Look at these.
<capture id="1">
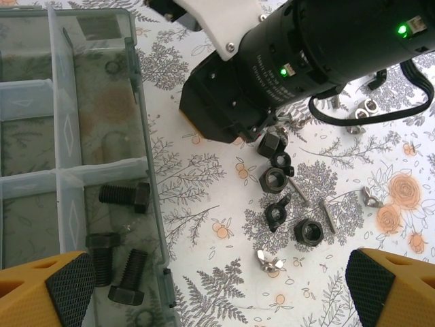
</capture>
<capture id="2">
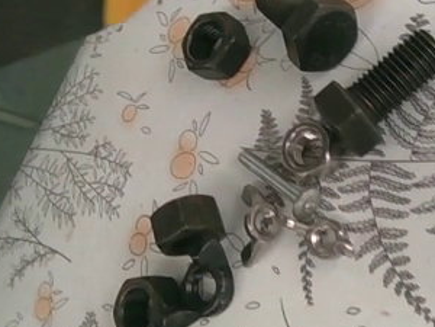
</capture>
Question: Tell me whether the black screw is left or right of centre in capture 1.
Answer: left

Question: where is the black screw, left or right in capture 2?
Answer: right

